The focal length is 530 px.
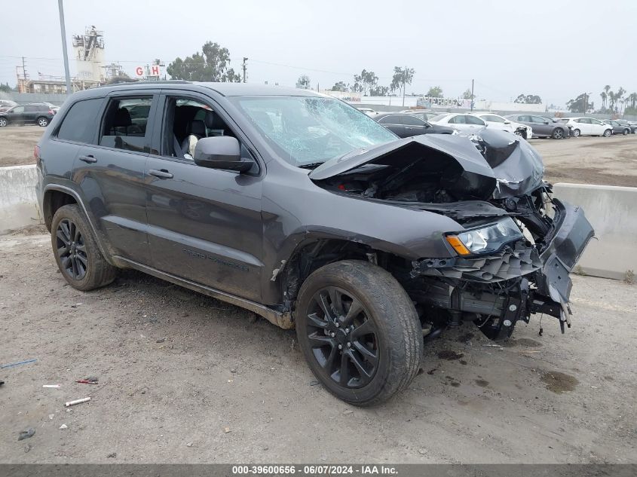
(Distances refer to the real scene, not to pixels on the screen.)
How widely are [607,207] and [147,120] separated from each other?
15.4ft

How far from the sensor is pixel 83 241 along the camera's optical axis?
491cm

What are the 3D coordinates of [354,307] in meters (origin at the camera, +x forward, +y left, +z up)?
(3.05, -0.21, -0.40)

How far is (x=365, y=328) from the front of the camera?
9.86ft

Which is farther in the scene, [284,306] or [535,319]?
[535,319]

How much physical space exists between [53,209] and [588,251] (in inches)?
220

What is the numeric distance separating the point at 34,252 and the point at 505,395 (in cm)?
567

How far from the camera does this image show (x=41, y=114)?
3203 centimetres

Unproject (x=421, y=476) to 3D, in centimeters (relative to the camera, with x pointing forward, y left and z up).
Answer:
(260, -51, -118)

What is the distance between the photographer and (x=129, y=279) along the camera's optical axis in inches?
213

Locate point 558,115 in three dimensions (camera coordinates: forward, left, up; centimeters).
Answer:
(6738, -3061, 1569)

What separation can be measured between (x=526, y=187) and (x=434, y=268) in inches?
52.7

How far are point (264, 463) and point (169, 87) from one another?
2.86 metres

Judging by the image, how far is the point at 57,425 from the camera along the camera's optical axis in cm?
304

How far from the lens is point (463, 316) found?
321 centimetres

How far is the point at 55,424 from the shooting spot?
3041 mm

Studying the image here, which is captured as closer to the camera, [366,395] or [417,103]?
[366,395]

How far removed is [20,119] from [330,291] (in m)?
34.7

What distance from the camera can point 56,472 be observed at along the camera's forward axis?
265cm

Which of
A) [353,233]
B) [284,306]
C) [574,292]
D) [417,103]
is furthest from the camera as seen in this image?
[417,103]

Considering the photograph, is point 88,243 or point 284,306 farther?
point 88,243

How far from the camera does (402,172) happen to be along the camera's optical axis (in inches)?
128

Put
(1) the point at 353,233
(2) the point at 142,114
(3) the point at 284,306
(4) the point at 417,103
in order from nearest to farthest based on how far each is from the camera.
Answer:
(1) the point at 353,233, (3) the point at 284,306, (2) the point at 142,114, (4) the point at 417,103
